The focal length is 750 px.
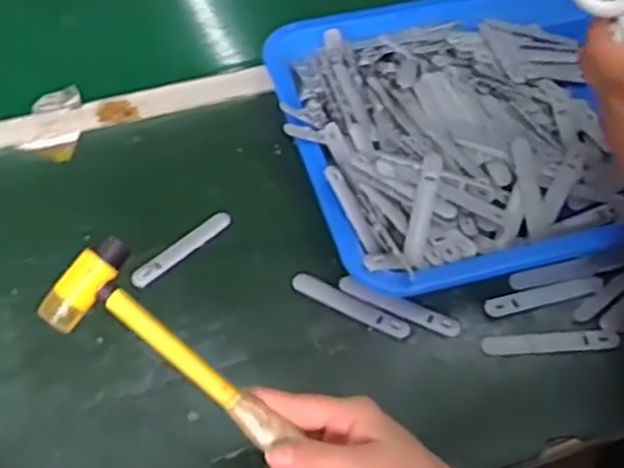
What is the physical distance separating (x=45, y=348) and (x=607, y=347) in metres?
0.41

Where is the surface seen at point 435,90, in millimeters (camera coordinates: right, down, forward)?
(106, -123, 660)

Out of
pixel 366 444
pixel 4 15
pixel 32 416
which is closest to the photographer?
pixel 366 444

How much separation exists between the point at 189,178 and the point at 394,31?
251mm

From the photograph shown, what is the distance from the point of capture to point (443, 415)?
0.52 metres

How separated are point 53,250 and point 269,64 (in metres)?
0.26

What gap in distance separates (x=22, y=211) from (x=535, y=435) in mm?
434

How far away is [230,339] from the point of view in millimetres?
547

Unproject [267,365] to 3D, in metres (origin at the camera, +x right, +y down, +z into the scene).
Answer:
(-0.032, 0.094, 0.530)

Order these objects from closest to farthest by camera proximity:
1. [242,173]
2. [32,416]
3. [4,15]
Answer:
[32,416] < [242,173] < [4,15]

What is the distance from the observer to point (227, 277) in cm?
58.7

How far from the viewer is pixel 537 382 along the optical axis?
53.1 centimetres

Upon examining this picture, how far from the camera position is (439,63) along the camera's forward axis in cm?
69.4

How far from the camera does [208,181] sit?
25.40 inches

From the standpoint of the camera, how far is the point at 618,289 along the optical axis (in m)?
0.56

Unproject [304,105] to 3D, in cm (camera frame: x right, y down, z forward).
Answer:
(-0.7, -11.1, 65.9)

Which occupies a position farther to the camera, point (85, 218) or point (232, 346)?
point (85, 218)

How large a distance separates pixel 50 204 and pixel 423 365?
333 mm

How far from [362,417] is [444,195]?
0.21 meters

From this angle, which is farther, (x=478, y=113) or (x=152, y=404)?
(x=478, y=113)

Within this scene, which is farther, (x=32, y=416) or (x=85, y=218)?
(x=85, y=218)

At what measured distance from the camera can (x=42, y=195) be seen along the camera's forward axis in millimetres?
625

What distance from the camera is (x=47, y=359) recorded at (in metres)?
0.53
